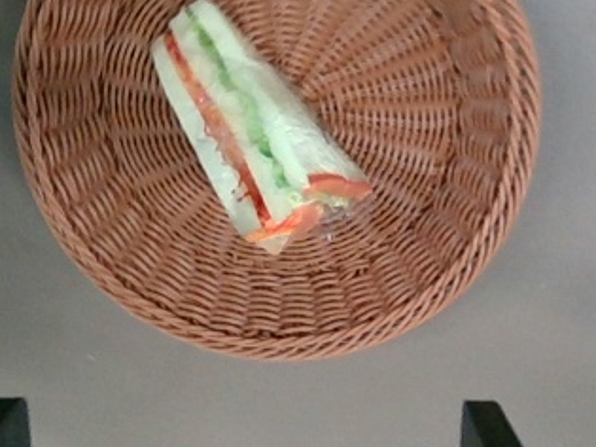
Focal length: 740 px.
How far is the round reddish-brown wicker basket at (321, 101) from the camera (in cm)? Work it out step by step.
Real size ~ 29.2 cm
Edge pixels: (14, 101), (540, 101)
Apparent size = 540 - 14 = 526 px
Depth = focal length * real size / apparent size = 740 * 29.2 / 526 = 41.1 cm
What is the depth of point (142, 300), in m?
0.447
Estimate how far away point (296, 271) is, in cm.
47.8
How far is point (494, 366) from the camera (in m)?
0.504
